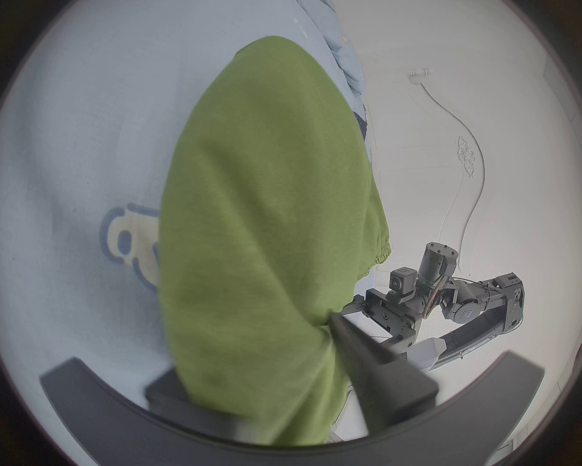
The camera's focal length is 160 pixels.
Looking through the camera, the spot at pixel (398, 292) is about 19.0 centimeters away.
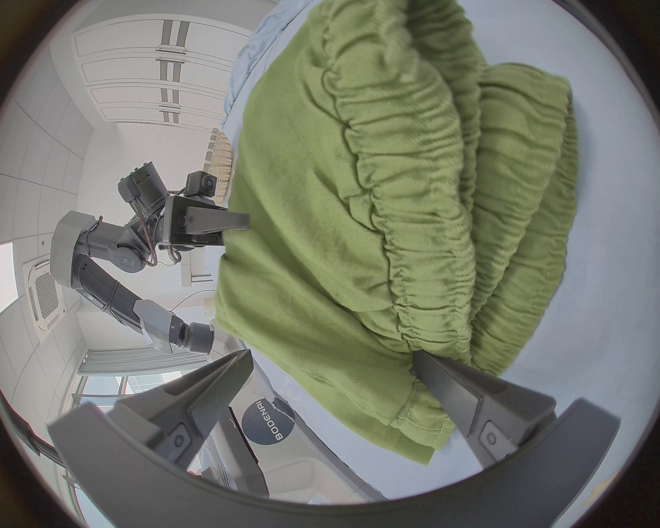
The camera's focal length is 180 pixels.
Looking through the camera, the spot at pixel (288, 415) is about 21.5 centimeters away.
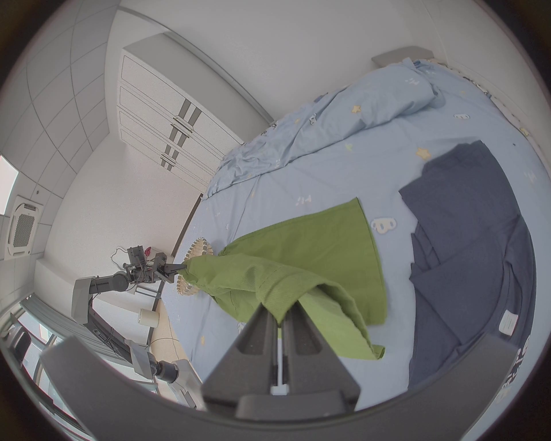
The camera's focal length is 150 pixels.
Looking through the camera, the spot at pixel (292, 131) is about 58.8 centimeters away.
